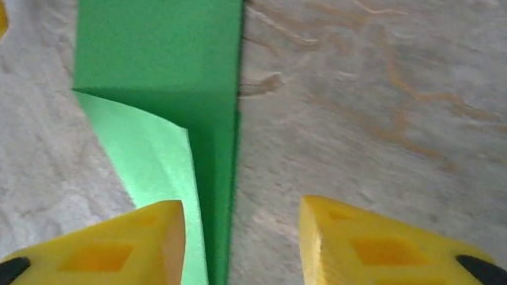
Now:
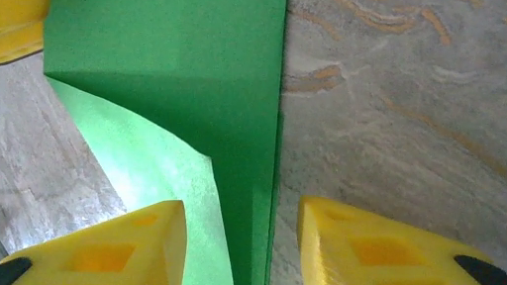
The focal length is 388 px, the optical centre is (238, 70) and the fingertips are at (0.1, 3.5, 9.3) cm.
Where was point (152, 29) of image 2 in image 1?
[151, 51]
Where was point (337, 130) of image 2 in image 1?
[279, 119]
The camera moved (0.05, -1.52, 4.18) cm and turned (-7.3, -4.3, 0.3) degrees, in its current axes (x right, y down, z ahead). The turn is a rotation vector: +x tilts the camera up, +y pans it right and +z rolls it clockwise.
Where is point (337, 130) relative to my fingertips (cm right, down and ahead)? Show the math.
Same point in image 1: (279, 119)
Lens distortion: small
Corrected for the turn = (279, 119) rotated by (7.3, 4.3, -0.3) degrees = (308, 69)
Disparity in y = 69 − 130 = -61 px
Pixels from centre = 69 − 70 = -1 px
Depth = (focal length × move down − pixels from centre × move ahead) ÷ disparity = (388 × (-1.52) − (-1) × 4.18) ÷ (-61) = (-589.76 − (-4.18)) ÷ (-61) = -585.58 ÷ (-61) = 9.6 cm
Right of the camera = (x − centre x) × depth ÷ focal length = (337 − 238) × 9.6 ÷ 388 = 2.4 cm
Down from the camera = (y − centre y) × depth ÷ focal length = (130 − 70) × 9.6 ÷ 388 = 1.5 cm
Offset = (right, down, depth) − fingertips = (2.4, 1.5, 9.6) − (0.1, 3.5, 9.3) = (2.3, -2.0, 0.3) cm
Between the fingers? maybe
